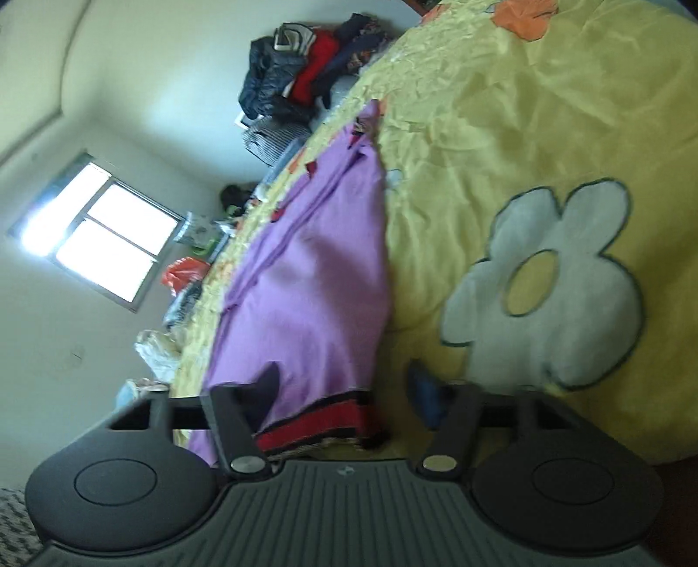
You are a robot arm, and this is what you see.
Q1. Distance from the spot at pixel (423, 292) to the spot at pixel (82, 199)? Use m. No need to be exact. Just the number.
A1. 3.3

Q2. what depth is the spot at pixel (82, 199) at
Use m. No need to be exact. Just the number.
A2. 2.2

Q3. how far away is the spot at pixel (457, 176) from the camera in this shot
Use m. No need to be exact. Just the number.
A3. 0.2

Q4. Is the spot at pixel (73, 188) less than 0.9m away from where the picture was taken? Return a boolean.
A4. False

